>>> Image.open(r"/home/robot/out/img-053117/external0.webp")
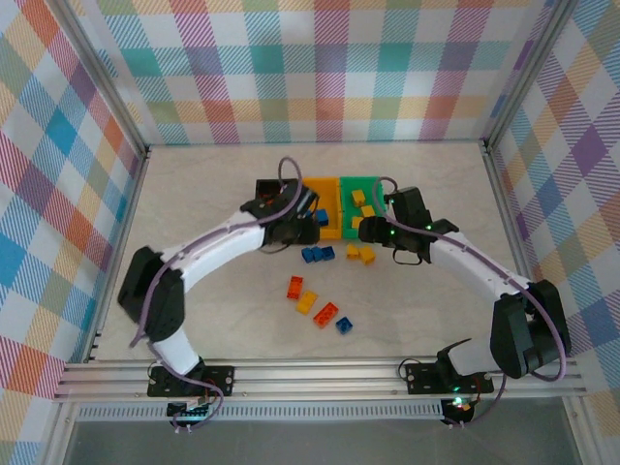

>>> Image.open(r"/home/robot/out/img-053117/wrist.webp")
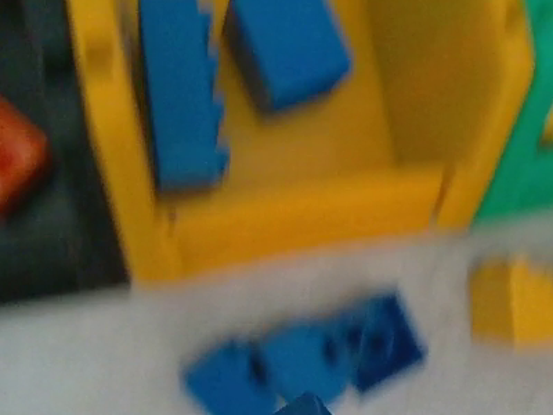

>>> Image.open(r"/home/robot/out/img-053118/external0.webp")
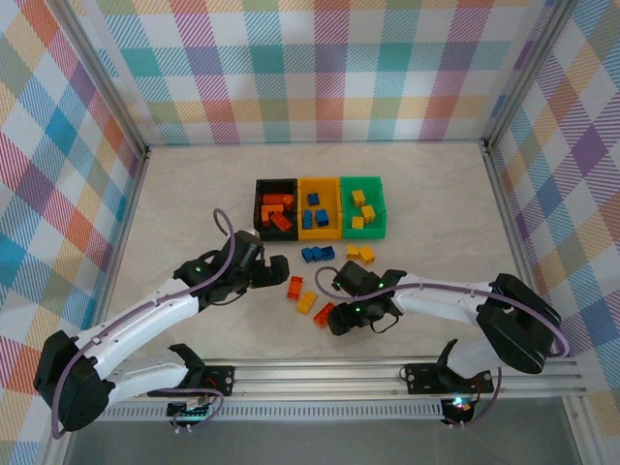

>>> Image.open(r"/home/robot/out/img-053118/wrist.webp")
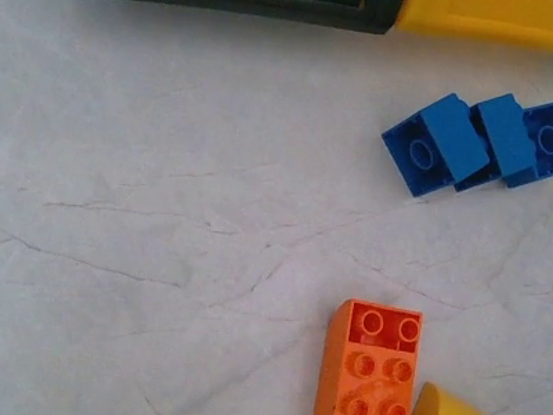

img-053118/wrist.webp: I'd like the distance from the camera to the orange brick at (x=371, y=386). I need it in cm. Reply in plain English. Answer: Close to 19.7 centimetres.
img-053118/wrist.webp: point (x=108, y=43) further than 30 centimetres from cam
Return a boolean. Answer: False
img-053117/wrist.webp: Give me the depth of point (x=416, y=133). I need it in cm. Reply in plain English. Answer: Point (x=416, y=133) sits about 20.6 centimetres away.
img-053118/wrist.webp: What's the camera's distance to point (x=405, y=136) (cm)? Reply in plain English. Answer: I'd say 23.2 centimetres.
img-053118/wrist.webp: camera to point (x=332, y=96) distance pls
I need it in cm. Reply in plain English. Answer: Somewhere near 23.6 centimetres.
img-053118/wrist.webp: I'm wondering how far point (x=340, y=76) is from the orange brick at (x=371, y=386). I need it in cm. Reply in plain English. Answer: Just about 13.0 centimetres.
